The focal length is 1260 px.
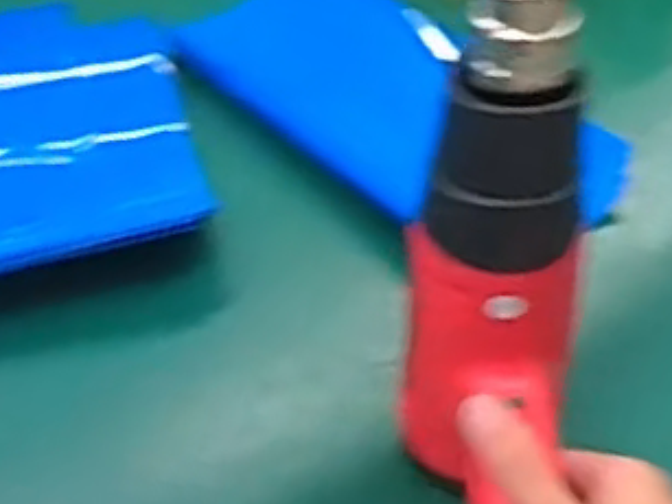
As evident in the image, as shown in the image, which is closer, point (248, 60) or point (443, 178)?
point (443, 178)

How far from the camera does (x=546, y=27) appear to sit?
0.438m

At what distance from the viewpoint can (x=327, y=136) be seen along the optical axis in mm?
770

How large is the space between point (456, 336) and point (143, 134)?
0.308m

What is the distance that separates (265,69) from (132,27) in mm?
88

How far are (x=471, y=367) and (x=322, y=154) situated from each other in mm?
285

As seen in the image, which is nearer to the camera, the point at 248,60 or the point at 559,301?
the point at 559,301

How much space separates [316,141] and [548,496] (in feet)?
1.151

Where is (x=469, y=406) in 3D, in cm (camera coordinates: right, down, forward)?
(5.2, 6.0, 48.6)

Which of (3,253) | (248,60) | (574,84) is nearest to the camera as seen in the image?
(574,84)

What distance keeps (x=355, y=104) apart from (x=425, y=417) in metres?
0.283

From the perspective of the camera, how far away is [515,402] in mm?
499

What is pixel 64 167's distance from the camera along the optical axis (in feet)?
2.392

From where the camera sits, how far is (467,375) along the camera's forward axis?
512mm

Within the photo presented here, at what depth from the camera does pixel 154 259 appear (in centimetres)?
73.0

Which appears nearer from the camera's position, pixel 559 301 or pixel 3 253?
pixel 559 301

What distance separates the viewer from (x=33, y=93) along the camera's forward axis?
0.753 metres

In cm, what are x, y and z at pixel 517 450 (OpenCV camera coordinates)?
(6.9, 7.5, 47.6)

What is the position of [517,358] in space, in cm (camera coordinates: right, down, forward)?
(7.3, 4.3, 50.7)

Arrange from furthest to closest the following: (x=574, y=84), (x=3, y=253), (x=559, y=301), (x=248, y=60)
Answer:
1. (x=248, y=60)
2. (x=3, y=253)
3. (x=559, y=301)
4. (x=574, y=84)

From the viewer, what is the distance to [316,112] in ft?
2.545

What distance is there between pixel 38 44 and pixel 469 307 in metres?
0.393

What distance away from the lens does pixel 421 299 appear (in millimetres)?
517
